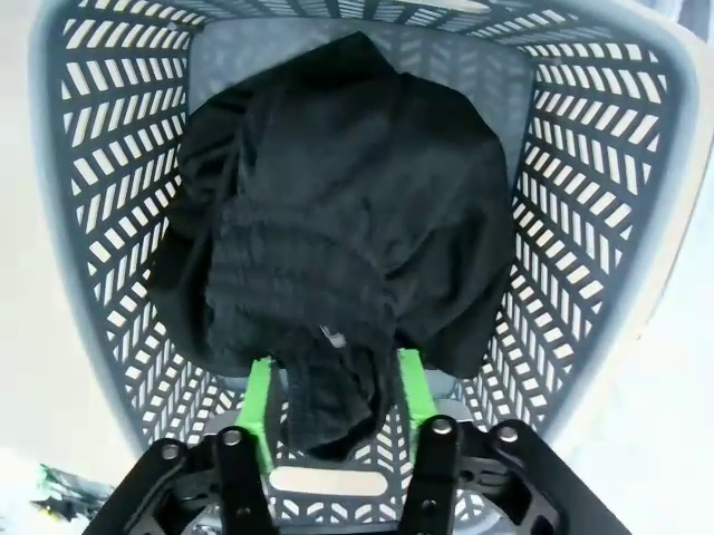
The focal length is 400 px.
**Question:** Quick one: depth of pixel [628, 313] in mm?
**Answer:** Pixel [628, 313] has a depth from the camera of 135 mm.

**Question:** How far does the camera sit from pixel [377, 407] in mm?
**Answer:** Seen from the camera, pixel [377, 407] lies at a depth of 186 mm.

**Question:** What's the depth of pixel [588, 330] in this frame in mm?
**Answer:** Pixel [588, 330] has a depth from the camera of 154 mm.

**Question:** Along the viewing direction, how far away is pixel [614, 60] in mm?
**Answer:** The z-distance from the camera to pixel [614, 60] is 120 mm.

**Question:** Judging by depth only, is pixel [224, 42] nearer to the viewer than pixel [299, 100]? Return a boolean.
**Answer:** false

